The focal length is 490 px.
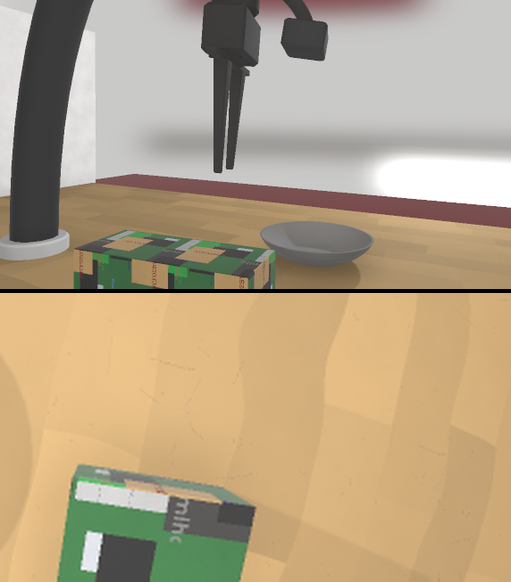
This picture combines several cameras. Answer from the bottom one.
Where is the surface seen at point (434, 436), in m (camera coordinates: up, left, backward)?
(0.003, -0.116, -0.303)

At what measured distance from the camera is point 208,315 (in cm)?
25.4

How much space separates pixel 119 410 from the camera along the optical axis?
0.793ft

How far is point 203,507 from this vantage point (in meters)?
0.195

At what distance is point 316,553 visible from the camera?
0.918 ft

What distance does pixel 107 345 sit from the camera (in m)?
0.239

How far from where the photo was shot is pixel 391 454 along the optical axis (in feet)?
0.960

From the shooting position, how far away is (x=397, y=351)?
0.292 m

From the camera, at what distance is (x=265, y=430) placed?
0.266 m

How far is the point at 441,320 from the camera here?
0.302 m
